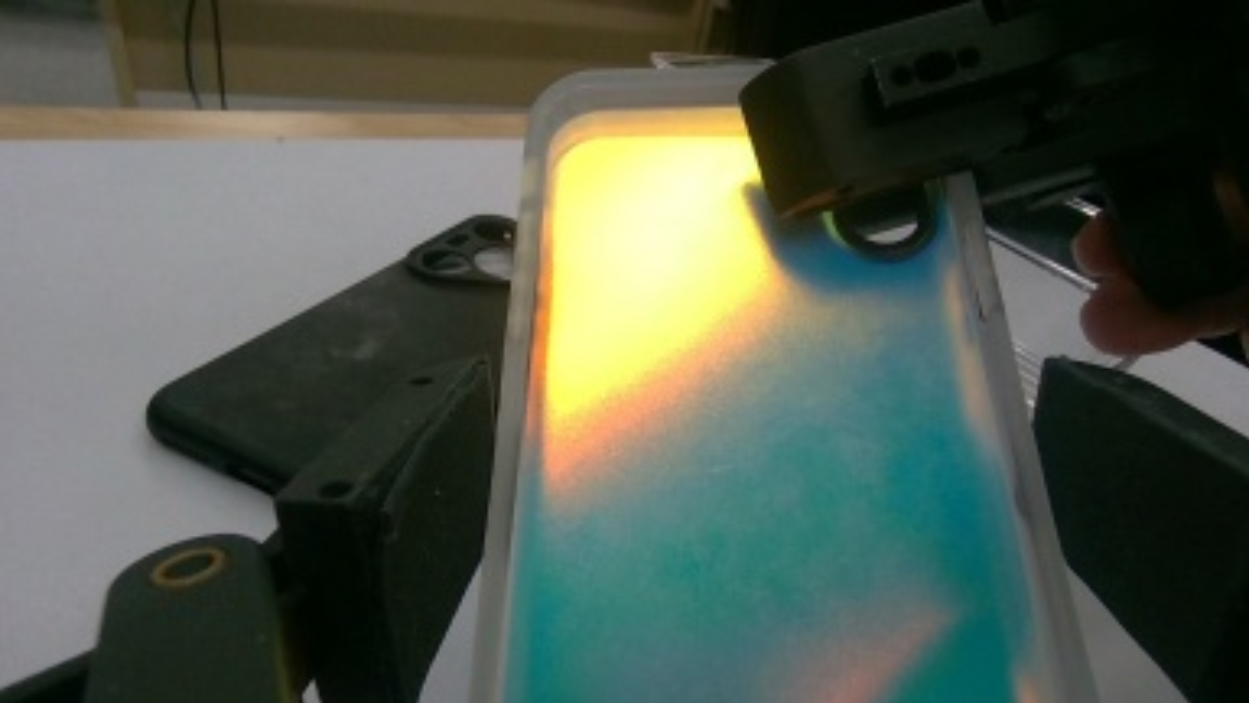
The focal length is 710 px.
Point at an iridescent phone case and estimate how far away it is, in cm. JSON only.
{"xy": [772, 610], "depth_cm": 7.9}
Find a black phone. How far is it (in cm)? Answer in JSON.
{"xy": [252, 414], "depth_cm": 18.8}
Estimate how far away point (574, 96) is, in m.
0.12
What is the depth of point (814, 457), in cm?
8.6
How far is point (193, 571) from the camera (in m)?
0.06
